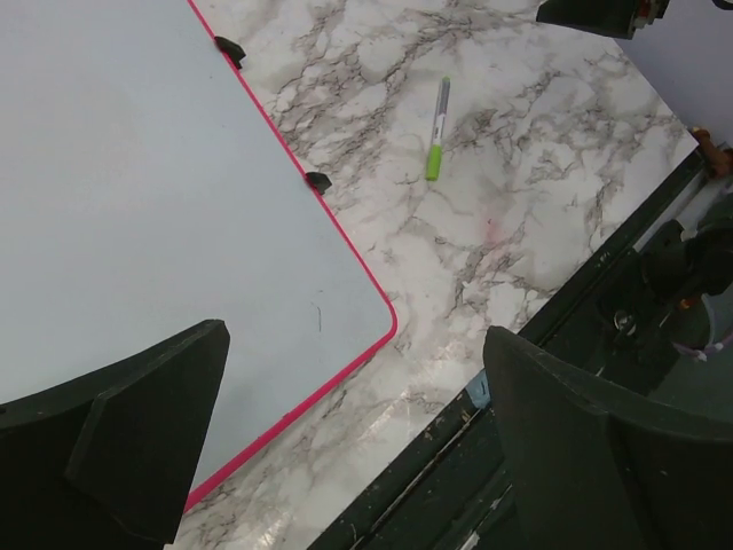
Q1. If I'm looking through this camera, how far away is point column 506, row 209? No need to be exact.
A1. approximately 50 cm

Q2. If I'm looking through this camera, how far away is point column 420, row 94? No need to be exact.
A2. approximately 51 cm

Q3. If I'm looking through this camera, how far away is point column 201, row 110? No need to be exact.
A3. approximately 34 cm

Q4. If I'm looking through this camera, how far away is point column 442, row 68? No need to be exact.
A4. approximately 53 cm

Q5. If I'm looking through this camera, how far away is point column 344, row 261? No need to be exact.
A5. approximately 37 cm

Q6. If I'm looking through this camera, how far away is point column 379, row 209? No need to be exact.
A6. approximately 45 cm

